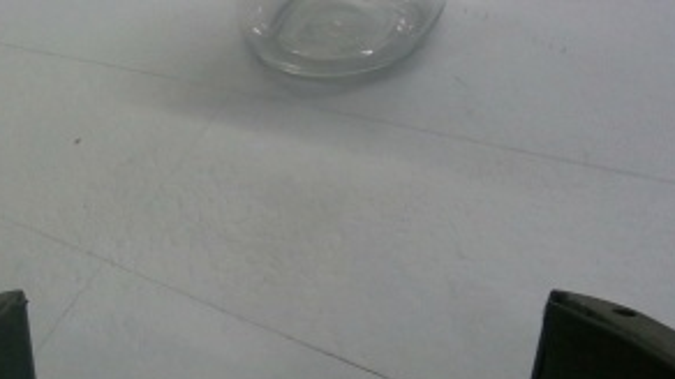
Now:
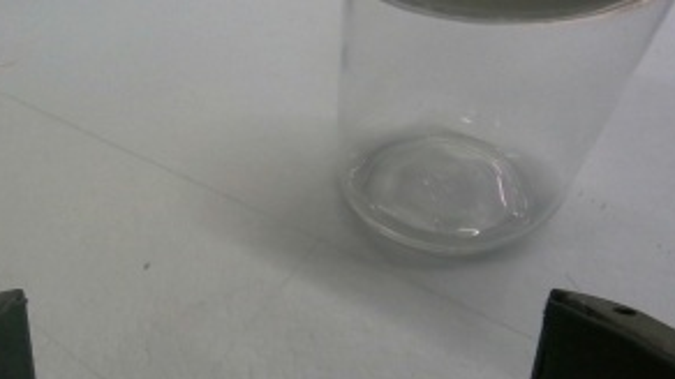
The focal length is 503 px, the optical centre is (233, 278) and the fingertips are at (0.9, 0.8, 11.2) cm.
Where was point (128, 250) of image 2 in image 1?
[58, 133]
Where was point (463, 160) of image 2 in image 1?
[358, 5]
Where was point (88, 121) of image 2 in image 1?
[7, 35]
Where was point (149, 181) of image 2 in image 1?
[71, 74]
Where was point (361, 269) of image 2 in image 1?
[273, 105]
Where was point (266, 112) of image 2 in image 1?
out of view
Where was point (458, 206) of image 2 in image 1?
[355, 35]
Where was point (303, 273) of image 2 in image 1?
[220, 119]
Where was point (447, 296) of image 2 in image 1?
[353, 114]
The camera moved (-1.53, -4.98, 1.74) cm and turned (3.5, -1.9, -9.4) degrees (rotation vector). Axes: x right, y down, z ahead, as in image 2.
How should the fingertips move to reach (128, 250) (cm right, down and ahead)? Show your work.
Match in image 1: (58, 133)
Lens distortion: small
Corrected for the turn = (58, 133) rotated by (-3.5, 1.9, 9.4) degrees = (102, 142)
Shift in y = 142 - 250 = -108 px
Pixels from centre = 142 - 278 = -136 px
Depth = (focal length × move down - pixels from centre × move ahead) / shift = (503 × (-4.98) - (-136) × 1.74) / (-108) = (-2504.94 - (-236.64)) / (-108) = -2268.3 / (-108) = 21.0 cm
Right of the camera = (x - centre x) × depth / focal length = (128 - 233) × 21.0 / 503 = -4.4 cm
Down from the camera = (y - centre y) × depth / focal length = (250 - 278) × 21.0 / 503 = -1.2 cm
Offset = (right, down, depth) - fingertips = (-4.4, -1.2, 21.0) - (0.9, 0.8, 11.2) = (-5.3, -2.0, 9.8) cm
If I closed now, would that point be between the fingertips? no
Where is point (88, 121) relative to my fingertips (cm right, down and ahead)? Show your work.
Match in image 1: (7, 35)
Lens distortion: small
Corrected for the turn = (7, 35) rotated by (-3.5, 1.9, 9.4) degrees = (71, 44)
Shift in y = 44 - 121 = -77 px
Pixels from centre = 44 - 278 = -234 px
Depth = (focal length × move down - pixels from centre × move ahead) / shift = (503 × (-4.98) - (-234) × 1.74) / (-77) = (-2504.94 - (-407.16)) / (-77) = -2097.78 / (-77) = 27.2 cm
Right of the camera = (x - centre x) × depth / focal length = (88 - 233) × 27.2 / 503 = -7.8 cm
Down from the camera = (y - centre y) × depth / focal length = (121 - 278) × 27.2 / 503 = -8.5 cm
Offset = (right, down, depth) - fingertips = (-7.8, -8.5, 27.2) - (0.9, 0.8, 11.2) = (-8.7, -9.3, 16.0) cm
If I closed now, would that point be between the fingertips? no
